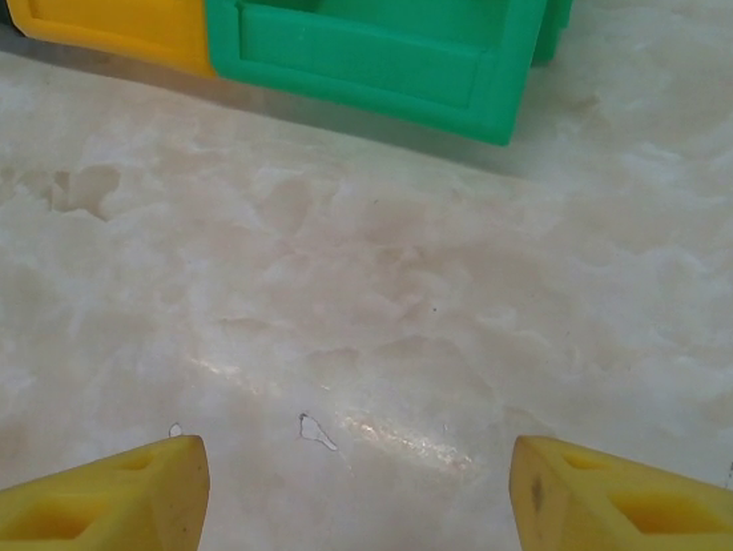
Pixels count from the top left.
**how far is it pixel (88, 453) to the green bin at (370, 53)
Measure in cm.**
It comes to 18.1 cm.

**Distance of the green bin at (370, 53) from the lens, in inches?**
The depth is 6.9 in.

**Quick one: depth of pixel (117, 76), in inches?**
It's about 10.3 in away.

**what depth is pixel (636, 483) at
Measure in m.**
The camera is 0.073 m from pixel (636, 483).

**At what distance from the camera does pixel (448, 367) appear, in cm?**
Depth: 17.7 cm.

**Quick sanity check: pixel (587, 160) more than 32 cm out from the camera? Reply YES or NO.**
NO

